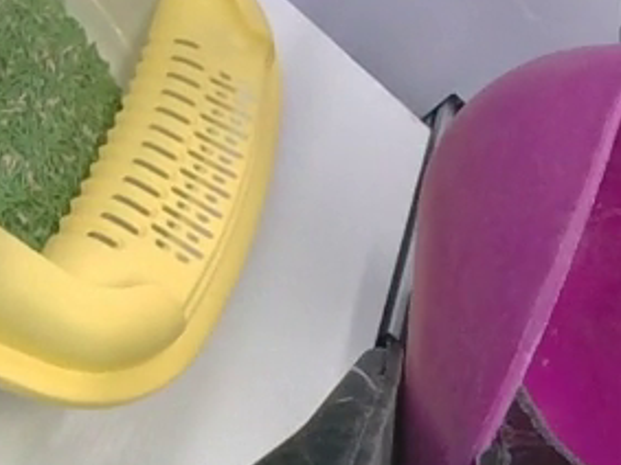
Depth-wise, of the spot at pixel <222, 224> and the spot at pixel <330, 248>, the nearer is the spot at pixel <222, 224>.
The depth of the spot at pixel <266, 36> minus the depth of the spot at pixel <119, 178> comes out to 8.0 cm.
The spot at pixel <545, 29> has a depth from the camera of 73.2 cm.
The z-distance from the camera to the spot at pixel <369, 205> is 67.4 cm.
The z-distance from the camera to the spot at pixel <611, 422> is 17.1 cm.
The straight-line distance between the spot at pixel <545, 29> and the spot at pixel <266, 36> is 30.4 cm.
